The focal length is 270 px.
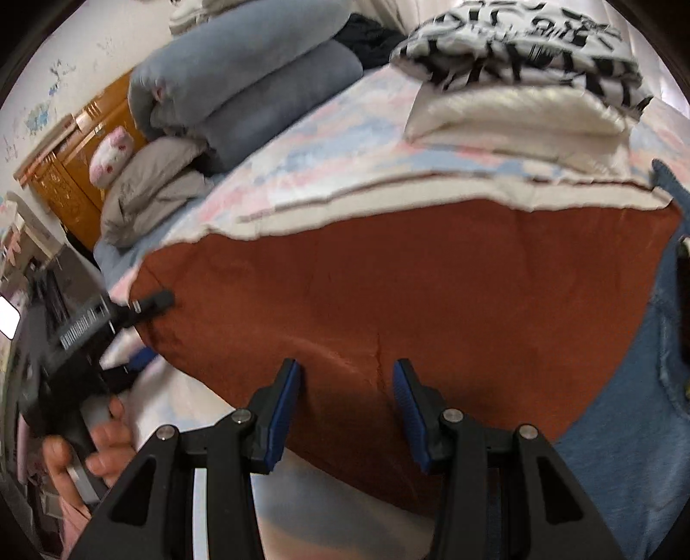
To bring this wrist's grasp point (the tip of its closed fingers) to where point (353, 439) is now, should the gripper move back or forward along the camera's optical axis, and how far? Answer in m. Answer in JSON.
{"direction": "back", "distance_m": 0.023}

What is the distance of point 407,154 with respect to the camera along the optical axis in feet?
0.892

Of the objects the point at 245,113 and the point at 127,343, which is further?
the point at 245,113

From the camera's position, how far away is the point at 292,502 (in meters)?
0.106

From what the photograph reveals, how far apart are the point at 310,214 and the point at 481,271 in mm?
164

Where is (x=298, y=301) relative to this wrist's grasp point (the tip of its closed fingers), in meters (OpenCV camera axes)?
(-0.033, -0.033, 0.044)

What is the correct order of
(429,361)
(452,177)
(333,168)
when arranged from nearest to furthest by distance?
(429,361), (452,177), (333,168)

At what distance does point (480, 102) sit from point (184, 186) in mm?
579

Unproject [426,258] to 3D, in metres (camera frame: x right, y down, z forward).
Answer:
(0.049, -0.023, 0.157)

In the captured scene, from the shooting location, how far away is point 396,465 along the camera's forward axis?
9.5 cm

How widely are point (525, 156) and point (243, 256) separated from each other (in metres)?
0.314

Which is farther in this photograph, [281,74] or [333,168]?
[281,74]

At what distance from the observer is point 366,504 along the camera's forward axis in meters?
0.098

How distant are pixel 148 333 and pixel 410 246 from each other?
233mm

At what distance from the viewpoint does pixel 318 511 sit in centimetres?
10.1

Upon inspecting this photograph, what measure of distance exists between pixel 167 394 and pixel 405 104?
0.534m

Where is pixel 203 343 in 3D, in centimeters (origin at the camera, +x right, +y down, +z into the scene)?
(-10.2, 3.3, 16.9)

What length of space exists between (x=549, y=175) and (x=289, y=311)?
27.3 centimetres

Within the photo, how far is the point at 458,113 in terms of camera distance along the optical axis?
0.219 meters

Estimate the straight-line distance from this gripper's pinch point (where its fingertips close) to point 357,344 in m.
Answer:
0.016

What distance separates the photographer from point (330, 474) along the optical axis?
10.6 cm

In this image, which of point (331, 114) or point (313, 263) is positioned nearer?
point (313, 263)

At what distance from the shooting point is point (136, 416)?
0.162 metres

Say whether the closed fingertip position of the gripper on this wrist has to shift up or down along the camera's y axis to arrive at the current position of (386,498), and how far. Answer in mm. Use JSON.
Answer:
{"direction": "down", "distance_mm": 56}

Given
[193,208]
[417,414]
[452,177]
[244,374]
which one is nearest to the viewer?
[417,414]

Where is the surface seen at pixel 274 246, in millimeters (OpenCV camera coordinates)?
(-64, -45, 225)

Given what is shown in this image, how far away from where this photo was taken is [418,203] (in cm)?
18.7
